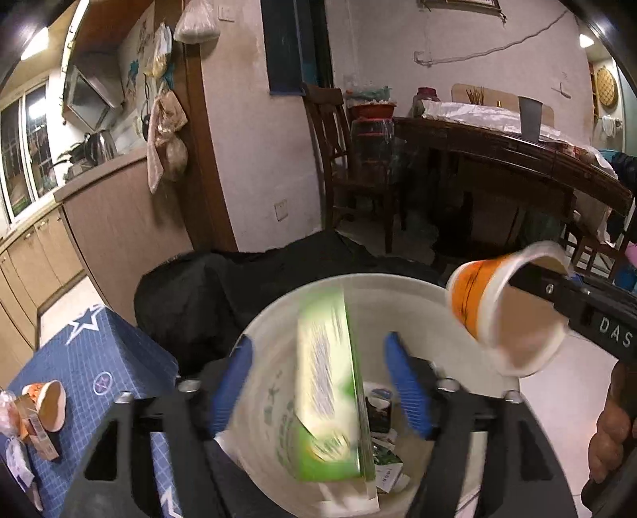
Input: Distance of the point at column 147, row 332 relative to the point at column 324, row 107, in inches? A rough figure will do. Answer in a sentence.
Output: The estimated distance from the point at column 147, row 332 to the point at column 324, row 107 is 53 in.
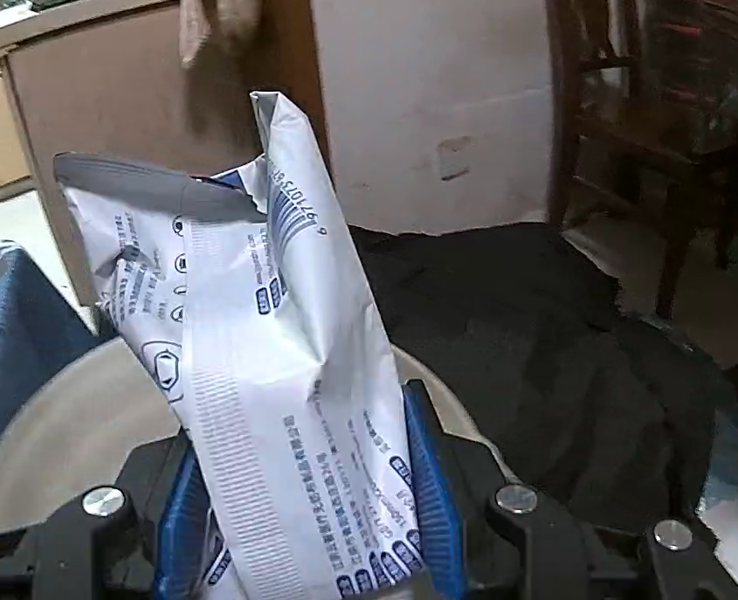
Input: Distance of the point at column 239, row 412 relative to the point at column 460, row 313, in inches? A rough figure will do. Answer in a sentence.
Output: The estimated distance from the point at column 239, row 412 to the point at column 460, row 313 is 34 in.
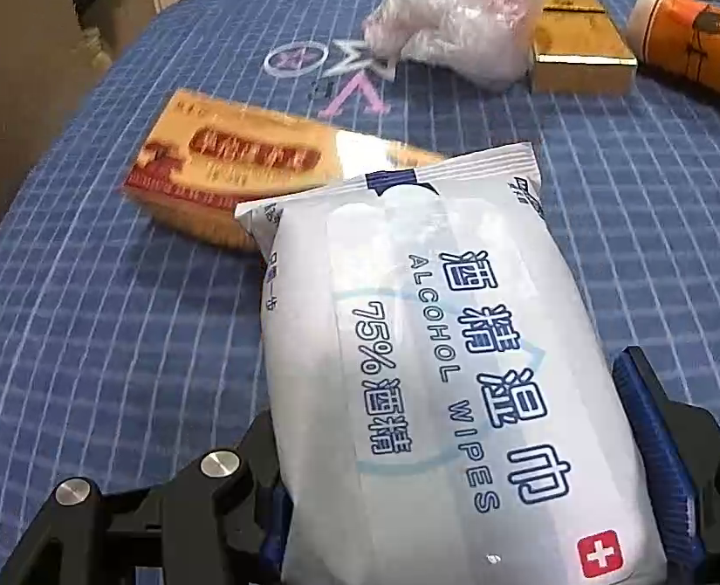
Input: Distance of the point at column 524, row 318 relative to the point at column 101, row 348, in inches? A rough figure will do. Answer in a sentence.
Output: The estimated distance from the point at column 524, row 318 to the point at column 101, row 348 is 6 in.
